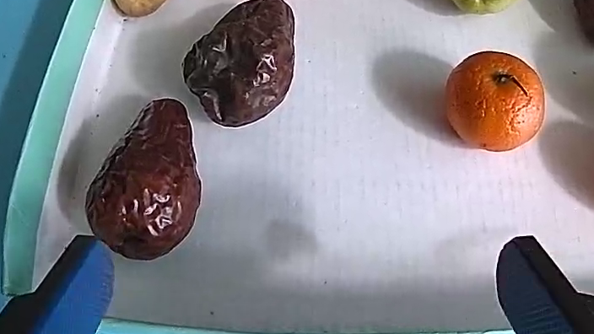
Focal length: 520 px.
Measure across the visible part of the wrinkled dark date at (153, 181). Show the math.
True span ~ 3.1 cm
Endpoints: (111, 150), (196, 213)
Span in the image = sqrt((196 - 111)**2 + (213 - 150)**2) = 106 px
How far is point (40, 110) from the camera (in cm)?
15.1
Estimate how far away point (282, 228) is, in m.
0.162
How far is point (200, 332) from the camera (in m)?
0.134
